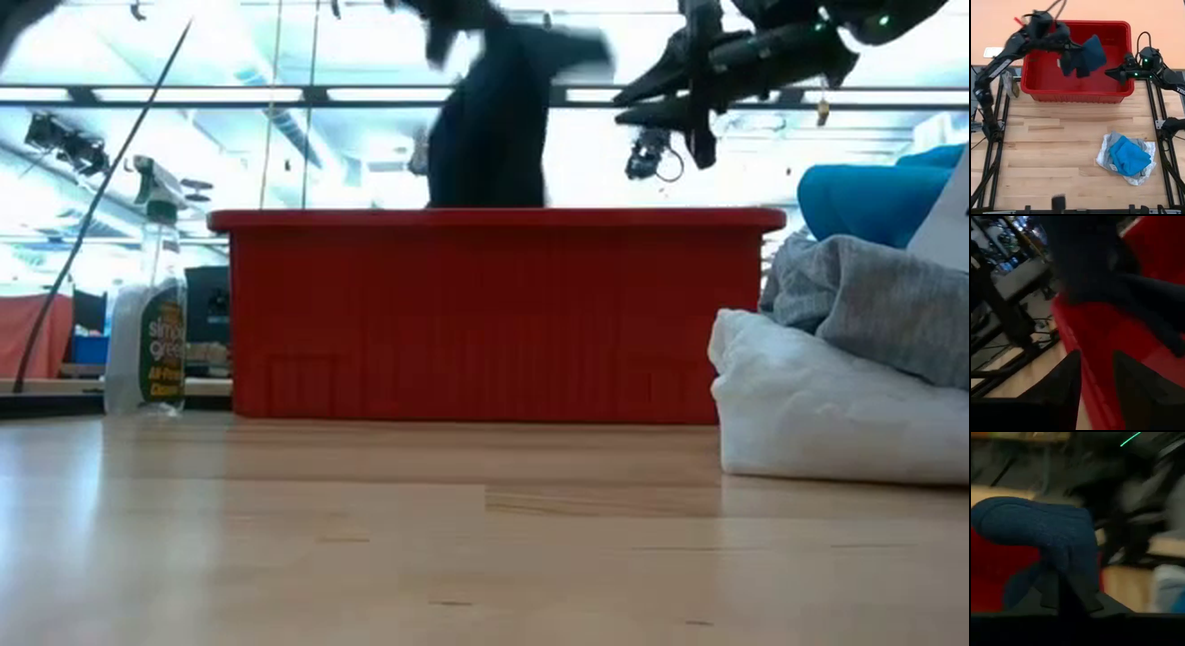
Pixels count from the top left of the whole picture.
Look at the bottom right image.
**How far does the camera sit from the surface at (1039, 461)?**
348.9 centimetres.

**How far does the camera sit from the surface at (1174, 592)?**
55.6 centimetres.

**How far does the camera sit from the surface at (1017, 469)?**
324.9 centimetres.

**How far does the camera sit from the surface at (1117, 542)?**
27.7 centimetres.

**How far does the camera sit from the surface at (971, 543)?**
44.0 centimetres.

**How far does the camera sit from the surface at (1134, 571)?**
68.3 centimetres.

